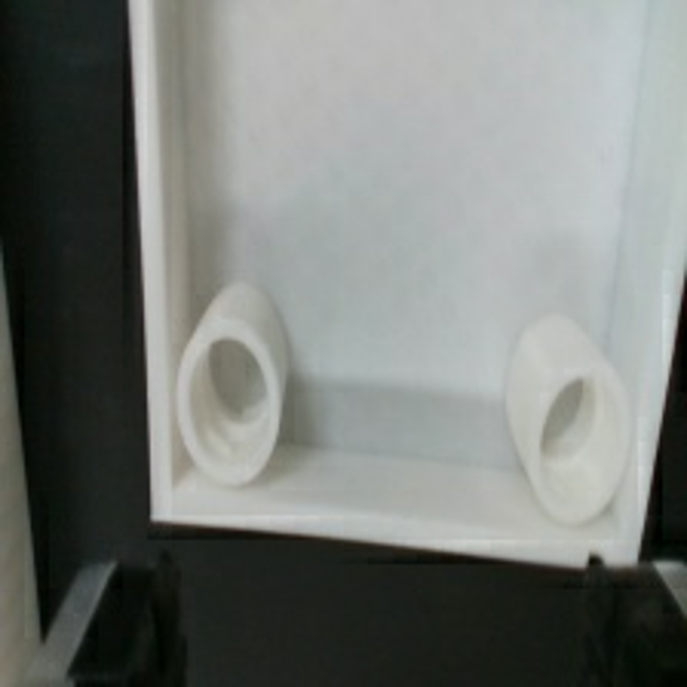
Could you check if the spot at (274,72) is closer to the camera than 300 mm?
Yes.

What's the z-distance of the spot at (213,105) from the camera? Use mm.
About 163 mm.

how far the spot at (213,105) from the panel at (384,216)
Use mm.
About 62 mm.

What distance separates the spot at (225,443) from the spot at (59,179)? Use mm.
About 78 mm.

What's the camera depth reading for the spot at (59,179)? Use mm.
About 168 mm.

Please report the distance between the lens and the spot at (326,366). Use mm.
About 181 mm.

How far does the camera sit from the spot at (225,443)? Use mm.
About 163 mm.

